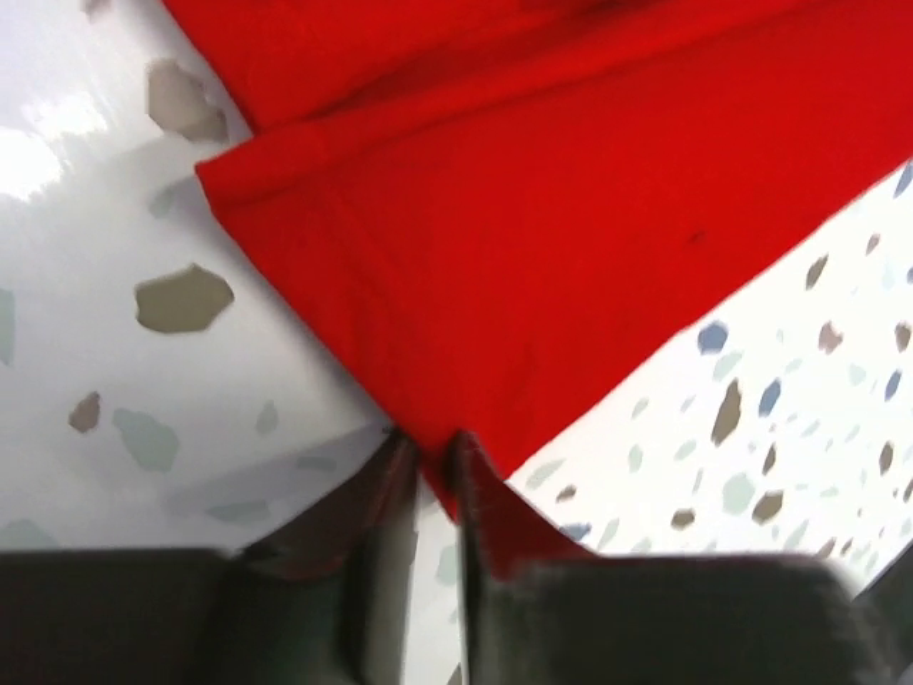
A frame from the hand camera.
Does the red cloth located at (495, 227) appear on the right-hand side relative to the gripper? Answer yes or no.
Yes

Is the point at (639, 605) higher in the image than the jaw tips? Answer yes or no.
No

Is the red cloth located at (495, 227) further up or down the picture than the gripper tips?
Up

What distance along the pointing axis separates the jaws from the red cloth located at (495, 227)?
3.9 cm

